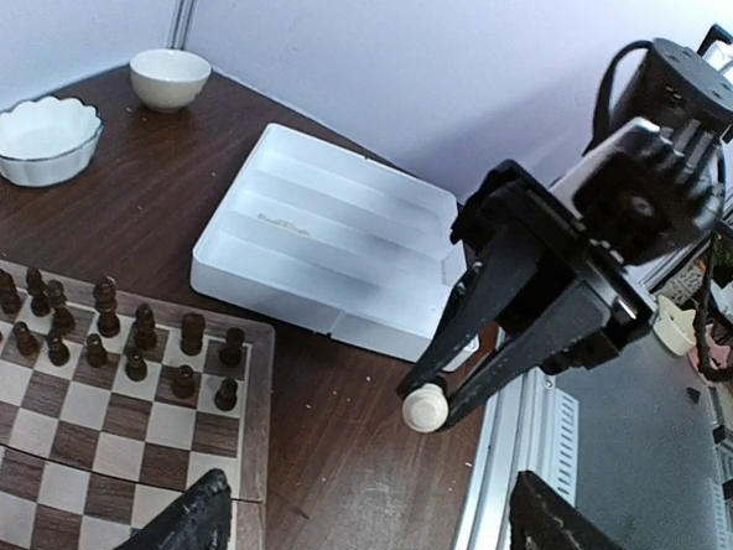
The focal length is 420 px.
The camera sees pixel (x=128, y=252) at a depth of 344mm.
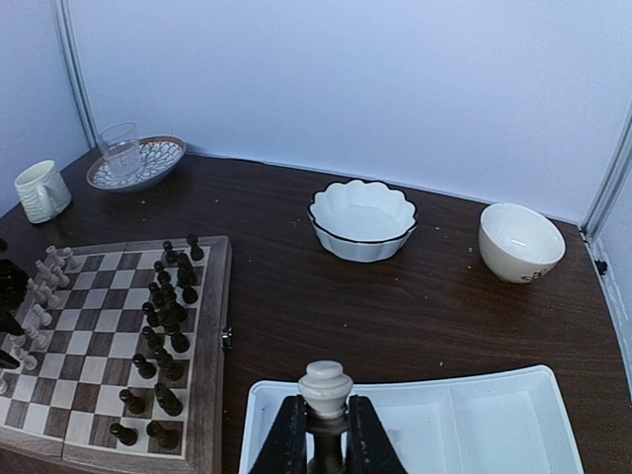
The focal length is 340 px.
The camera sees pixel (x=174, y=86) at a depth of 601mm.
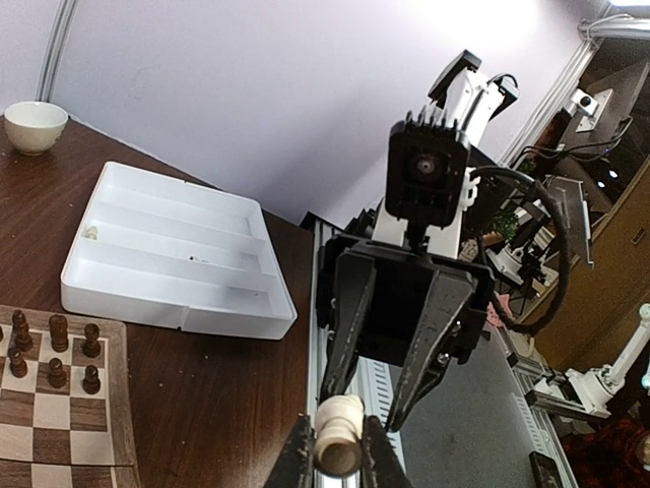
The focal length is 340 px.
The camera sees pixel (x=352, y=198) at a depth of 730mm.
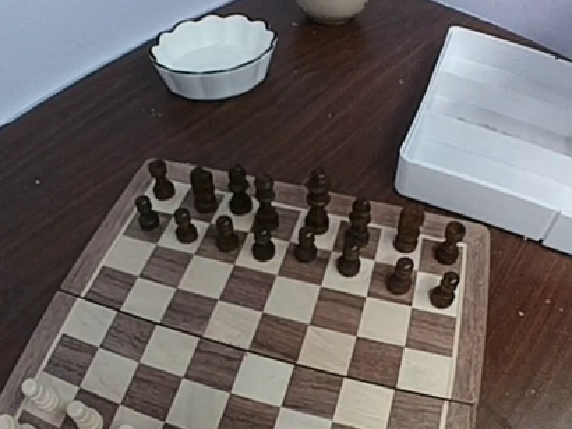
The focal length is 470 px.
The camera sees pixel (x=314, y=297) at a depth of 301mm.
